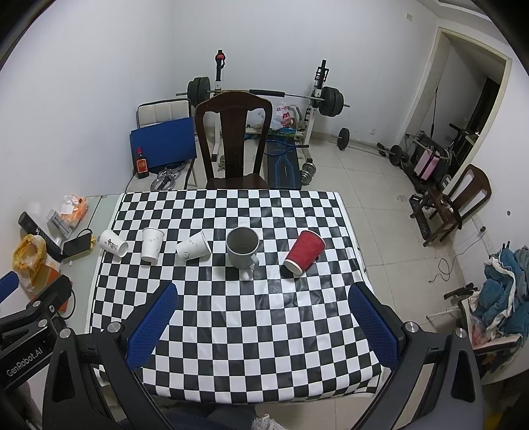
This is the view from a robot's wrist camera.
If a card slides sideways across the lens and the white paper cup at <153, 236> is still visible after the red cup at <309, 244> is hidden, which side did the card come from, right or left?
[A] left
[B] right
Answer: [B]
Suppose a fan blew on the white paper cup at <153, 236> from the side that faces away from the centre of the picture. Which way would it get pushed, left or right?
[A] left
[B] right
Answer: [B]
